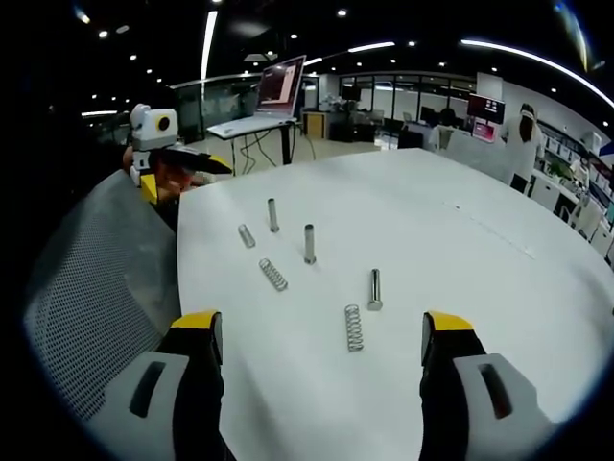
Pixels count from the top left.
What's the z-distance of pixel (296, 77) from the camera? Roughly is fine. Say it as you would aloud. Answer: Two feet
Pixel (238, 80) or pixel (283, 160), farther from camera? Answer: Pixel (238, 80)
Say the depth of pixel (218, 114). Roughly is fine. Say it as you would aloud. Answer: Fourteen feet
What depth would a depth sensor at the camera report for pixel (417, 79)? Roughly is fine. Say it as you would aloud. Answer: Twelve feet
